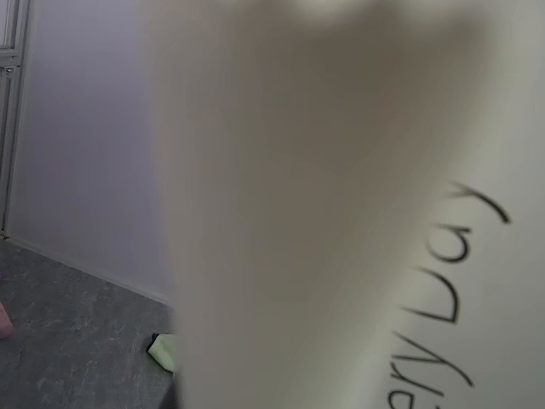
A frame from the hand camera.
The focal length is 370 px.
I need to know if point (106, 330) is closer than 40 cm to the camera. Reply YES or NO.
NO

I need to know if point (111, 98) is closer than 50 cm to the camera. Reply YES or NO.
NO

I need to know if point (285, 383) is closer than 10 cm to the camera. Reply YES or NO.
YES

I need to know if point (124, 169) is closer than 40 cm to the camera. Reply YES or NO.
NO

I need to know if point (113, 366) is closer than 30 cm to the camera. Reply YES or NO.
NO

I need to know if point (52, 281) is closer than 200 cm to the camera. Reply YES or NO.
YES

